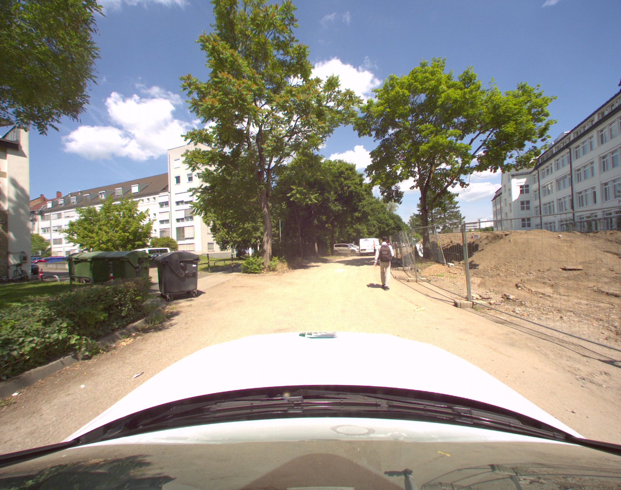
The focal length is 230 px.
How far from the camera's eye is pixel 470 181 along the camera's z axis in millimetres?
13658

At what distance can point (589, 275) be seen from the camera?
29.4 feet

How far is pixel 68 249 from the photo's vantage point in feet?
179

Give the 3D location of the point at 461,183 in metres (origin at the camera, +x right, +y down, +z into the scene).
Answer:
(8.94, -3.64, 14.19)

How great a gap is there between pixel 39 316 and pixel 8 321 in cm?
23

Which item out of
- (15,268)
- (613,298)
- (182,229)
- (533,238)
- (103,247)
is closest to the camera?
(613,298)

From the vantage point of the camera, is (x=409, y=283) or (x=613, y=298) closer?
(x=613, y=298)

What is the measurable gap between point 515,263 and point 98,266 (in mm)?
18320

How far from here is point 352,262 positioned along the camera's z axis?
18.1m

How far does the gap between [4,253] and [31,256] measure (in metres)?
0.95

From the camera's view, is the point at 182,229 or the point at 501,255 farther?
the point at 182,229

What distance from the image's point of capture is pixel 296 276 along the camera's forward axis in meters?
11.5

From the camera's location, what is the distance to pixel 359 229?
145 ft

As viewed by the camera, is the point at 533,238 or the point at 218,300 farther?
the point at 533,238

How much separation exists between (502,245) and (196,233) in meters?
41.4

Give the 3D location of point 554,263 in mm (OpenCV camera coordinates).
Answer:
(10311, 846, 9986)

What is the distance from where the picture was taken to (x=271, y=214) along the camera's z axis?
15.2m

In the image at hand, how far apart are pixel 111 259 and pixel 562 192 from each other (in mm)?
65567

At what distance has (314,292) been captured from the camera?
25.2ft

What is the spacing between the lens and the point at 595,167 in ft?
113

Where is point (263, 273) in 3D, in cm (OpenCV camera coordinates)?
(-271, 154, 1228)

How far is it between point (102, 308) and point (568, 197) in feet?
207

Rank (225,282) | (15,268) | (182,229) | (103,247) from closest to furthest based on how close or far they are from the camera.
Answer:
(225,282) → (15,268) → (103,247) → (182,229)
